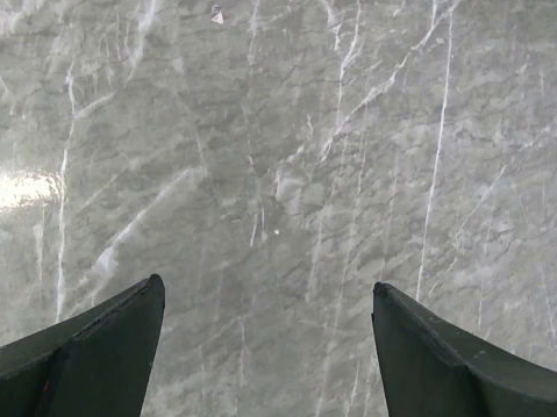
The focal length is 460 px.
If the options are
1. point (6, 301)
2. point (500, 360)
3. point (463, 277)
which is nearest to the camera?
point (500, 360)

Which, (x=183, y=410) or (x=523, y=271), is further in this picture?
(x=523, y=271)

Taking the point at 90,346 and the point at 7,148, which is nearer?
the point at 90,346

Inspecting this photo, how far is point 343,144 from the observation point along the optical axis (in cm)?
36.7

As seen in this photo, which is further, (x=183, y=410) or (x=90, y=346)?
(x=183, y=410)

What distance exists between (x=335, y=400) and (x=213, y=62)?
275 mm

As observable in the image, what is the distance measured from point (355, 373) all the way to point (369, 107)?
0.219 meters

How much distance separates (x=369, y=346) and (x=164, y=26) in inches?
11.33

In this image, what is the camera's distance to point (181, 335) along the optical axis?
0.311m

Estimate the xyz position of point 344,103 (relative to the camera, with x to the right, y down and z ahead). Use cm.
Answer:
(5.3, -8.3, 37.0)

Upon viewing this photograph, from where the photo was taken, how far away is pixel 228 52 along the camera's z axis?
1.095ft

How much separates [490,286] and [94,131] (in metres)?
0.365

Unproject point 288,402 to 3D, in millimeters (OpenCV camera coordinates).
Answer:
(8, 149, 340)

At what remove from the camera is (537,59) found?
460 millimetres

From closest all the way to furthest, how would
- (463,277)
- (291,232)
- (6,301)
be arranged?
1. (6,301)
2. (291,232)
3. (463,277)

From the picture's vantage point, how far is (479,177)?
42.4cm

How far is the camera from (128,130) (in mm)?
305

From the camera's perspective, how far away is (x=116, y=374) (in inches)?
4.27

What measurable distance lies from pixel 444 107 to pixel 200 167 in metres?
0.230

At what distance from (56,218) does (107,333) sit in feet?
0.685

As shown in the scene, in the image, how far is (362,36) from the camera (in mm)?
379

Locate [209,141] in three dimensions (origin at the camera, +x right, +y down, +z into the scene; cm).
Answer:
(-4.8, -4.7, 32.5)

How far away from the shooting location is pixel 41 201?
28.2 cm
